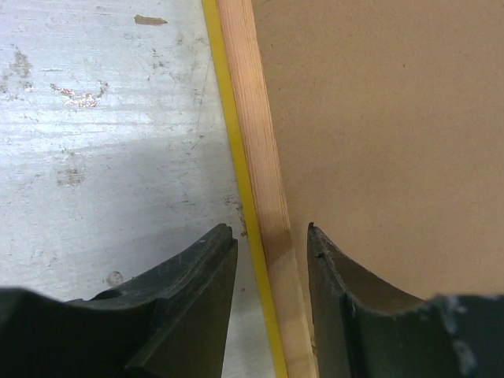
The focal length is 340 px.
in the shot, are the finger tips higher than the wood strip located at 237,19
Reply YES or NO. NO.
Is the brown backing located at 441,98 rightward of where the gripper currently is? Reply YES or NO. YES.
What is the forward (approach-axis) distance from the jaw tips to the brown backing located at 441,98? About 9 cm.
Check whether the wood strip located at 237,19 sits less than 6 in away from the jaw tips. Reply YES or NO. YES.
